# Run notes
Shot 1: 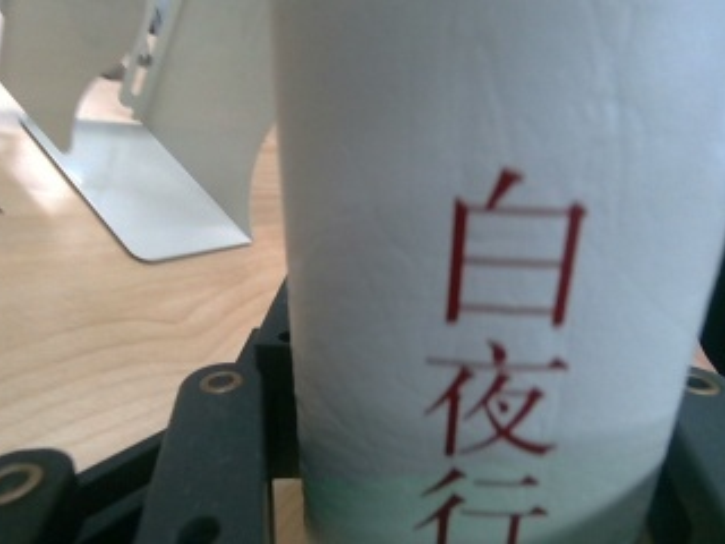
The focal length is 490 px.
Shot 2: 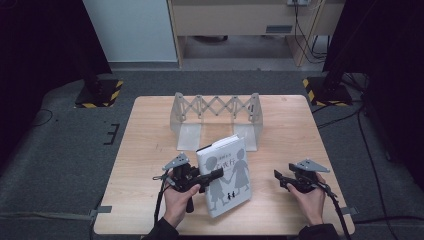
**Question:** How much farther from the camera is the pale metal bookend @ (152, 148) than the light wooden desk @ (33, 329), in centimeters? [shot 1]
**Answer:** about 14.2 cm

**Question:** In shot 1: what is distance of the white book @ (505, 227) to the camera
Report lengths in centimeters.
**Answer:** about 4.7 cm

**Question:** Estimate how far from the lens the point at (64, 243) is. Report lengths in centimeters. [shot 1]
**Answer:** about 24.9 cm

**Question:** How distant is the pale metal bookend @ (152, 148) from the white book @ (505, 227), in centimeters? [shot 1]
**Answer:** about 35.2 cm

